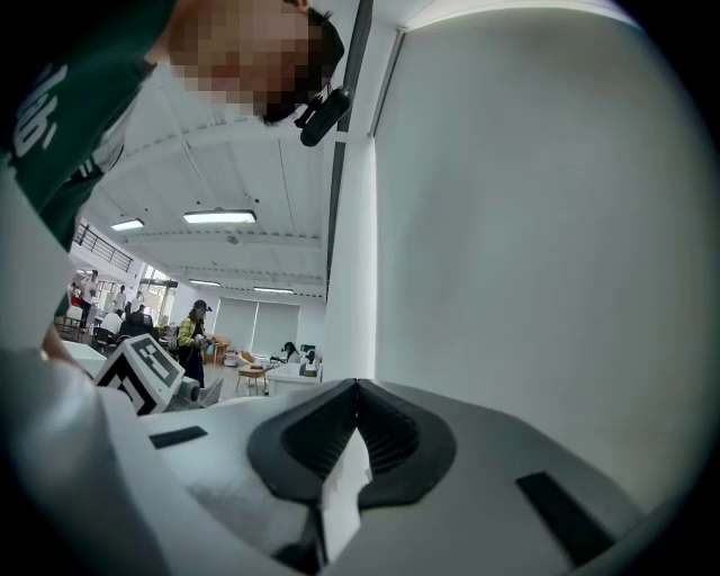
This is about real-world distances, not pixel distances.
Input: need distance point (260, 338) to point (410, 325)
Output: 5.749 m.
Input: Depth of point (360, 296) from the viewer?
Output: 0.620 m.
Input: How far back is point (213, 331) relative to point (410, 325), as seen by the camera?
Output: 4.084 m.
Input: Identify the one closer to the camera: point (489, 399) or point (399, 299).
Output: Point (489, 399).
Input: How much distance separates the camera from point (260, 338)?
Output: 4.810 m.
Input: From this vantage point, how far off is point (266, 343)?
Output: 4.794 m.
